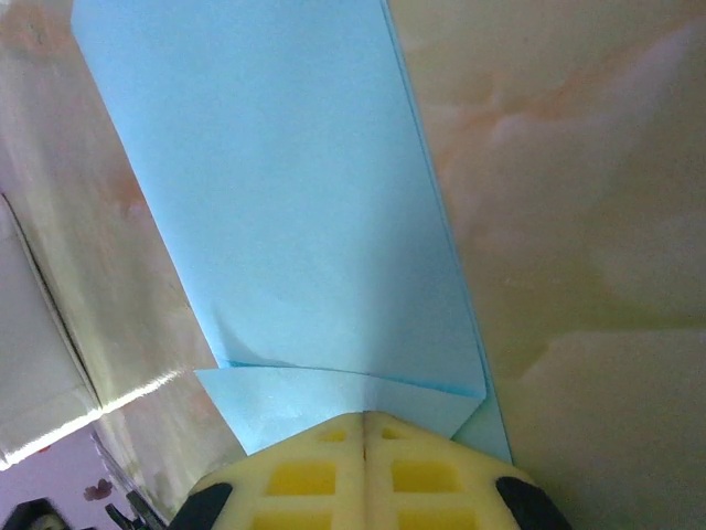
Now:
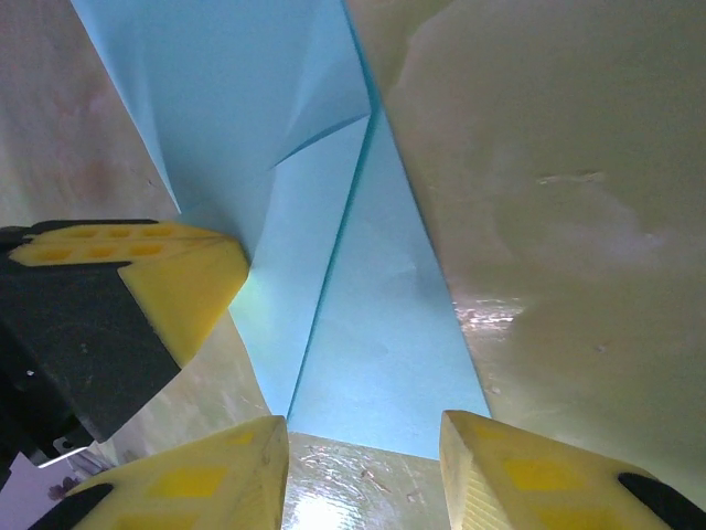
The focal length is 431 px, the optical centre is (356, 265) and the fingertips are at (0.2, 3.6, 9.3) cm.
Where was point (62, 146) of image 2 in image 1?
[103, 228]
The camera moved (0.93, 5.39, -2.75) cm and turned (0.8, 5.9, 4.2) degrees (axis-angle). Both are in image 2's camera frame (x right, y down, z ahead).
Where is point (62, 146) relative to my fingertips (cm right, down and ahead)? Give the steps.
Same point in image 1: (103, 228)
Lens distortion: small
With the camera's turn undone = (103, 228) rotated by (-0.8, -5.9, -4.2) degrees = (38, 253)
Disparity in y = 253 - 146 = 107 px
Pixels from centre = 253 - 265 = -12 px
Depth = (focal length · move down - pixels from centre · move ahead) / disparity = (431 · 5.39 - (-12) · (-2.75)) / 107 = (2323.09 - 33) / 107 = 2290.09 / 107 = 21.4 cm
Right of the camera ≈ -14.8 cm
Down from the camera ≈ -6.0 cm
Offset = (right, down, depth) - fingertips = (-14.8, -6.0, 21.4) - (0.2, 3.6, 9.3) = (-15.0, -9.6, 12.1) cm
Between the fingers? no
